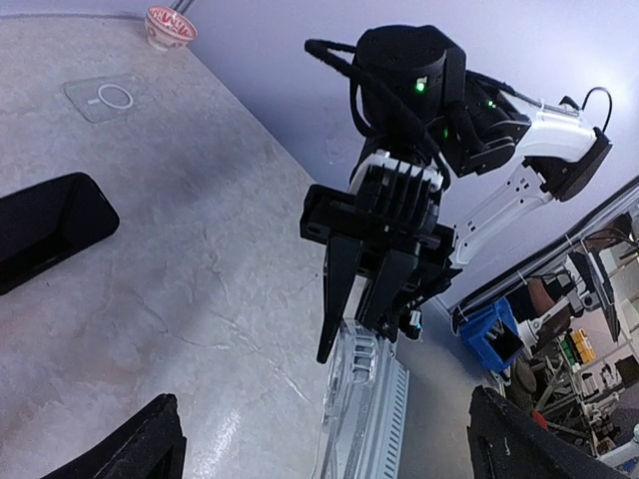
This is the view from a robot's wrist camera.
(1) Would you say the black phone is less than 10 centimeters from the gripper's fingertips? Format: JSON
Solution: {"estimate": false}
